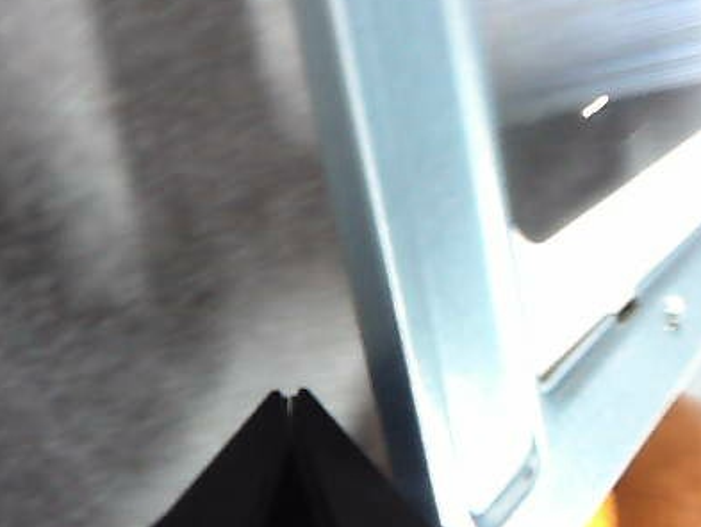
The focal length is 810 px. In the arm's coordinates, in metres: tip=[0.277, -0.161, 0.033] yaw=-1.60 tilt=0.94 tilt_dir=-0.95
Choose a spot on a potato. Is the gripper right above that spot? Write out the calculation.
Potato: pixel (700, 520)
Spot straight below the gripper: (298, 412)
Offset right in the picture ≈ 0.128 m
Offset up in the picture ≈ -0.033 m
Picture right, in the arm's axes = (cos(yaw), sin(yaw)) = (cos(-1.60), sin(-1.60)) = (-0.029, -1.000)
Picture up, in the arm's axes = (-sin(yaw), cos(yaw)) = (1.000, -0.029)
Move = offset right × picture right + offset up × picture up = 0.128 × (-0.029, -1.000) + (-0.033) × (1.000, -0.029) = (-0.037, -0.127) m
Goal = tip + move = (0.277, -0.161) + (-0.037, -0.127) = (0.240, -0.288) m
Length of the move = √((-0.037)² + (-0.127)²) = 0.132 m
Lined up (within 0.02 m)? 0.132 ≥ 0.02, so no
